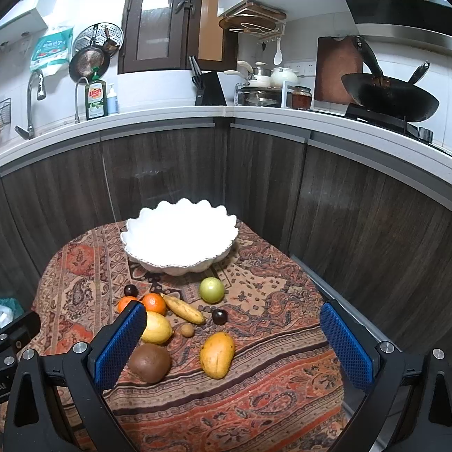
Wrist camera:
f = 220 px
### Suppose a robot must pull the brown kiwi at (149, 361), not push it, so it lines up with the image centre. Which side of the brown kiwi should the gripper hold, left or right?
a. left
b. right
b. right

### Suppose a gust pushed the wok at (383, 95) rightward in the camera's view. Would that bring it nearer to the green apple side to side?
a. no
b. yes
a. no

### If the frame stays fixed, which way must the picture move to put the brown kiwi in the centre, left or right?
a. left
b. right
b. right

### If the wok swapped spots with whatever lies at the centre of the frame, would the wok head right or left?
a. right
b. left
b. left

### Turn the image upside down: which of the brown kiwi or the wok would now appear lower?
a. the wok
b. the brown kiwi
a. the wok

